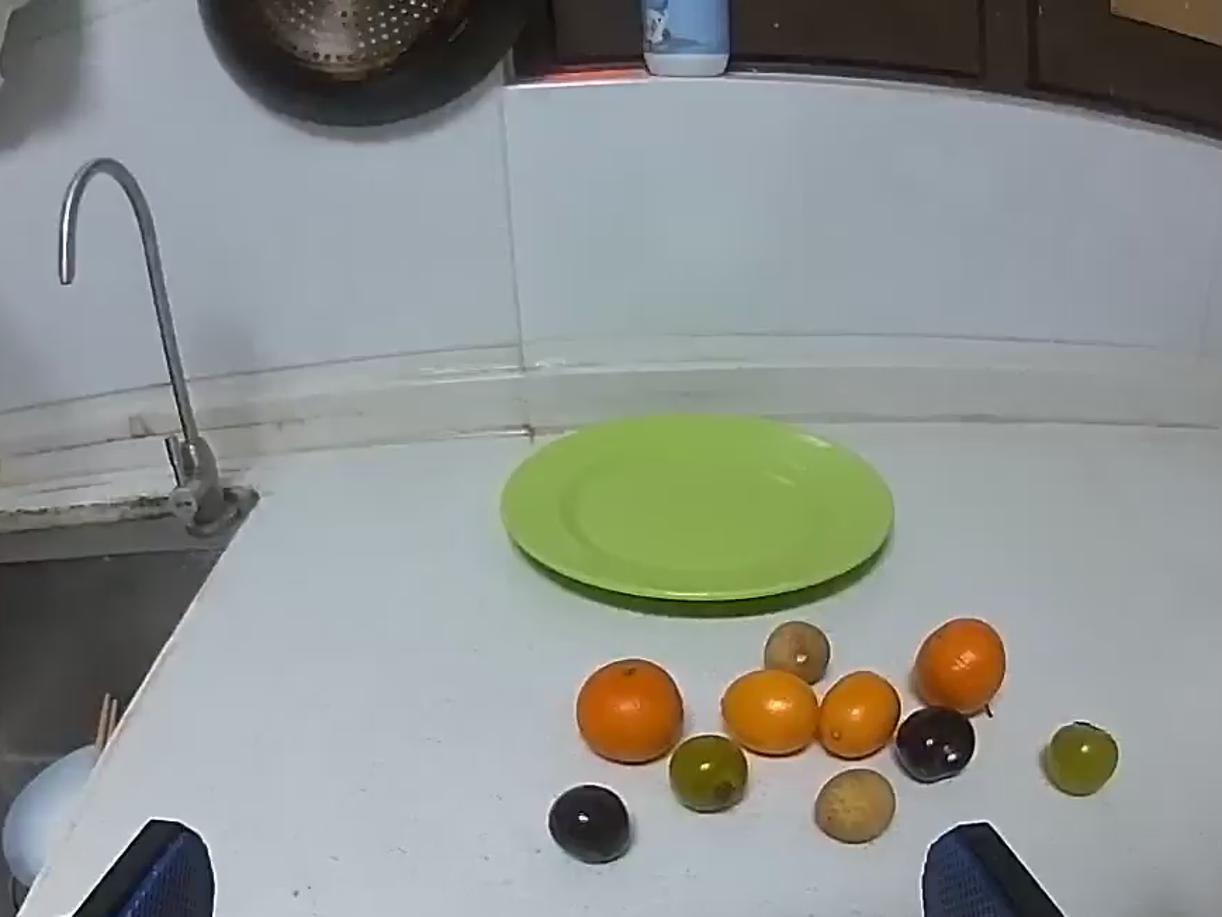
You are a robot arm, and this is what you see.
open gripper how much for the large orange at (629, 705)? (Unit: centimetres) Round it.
~4cm

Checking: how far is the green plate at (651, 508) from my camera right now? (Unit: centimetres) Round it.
~50cm

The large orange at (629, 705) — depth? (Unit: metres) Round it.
~0.32m

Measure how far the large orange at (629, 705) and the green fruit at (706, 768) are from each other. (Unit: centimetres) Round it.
~4cm

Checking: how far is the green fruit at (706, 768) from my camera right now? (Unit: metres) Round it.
~0.30m

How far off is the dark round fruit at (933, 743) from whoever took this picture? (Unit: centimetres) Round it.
~30cm

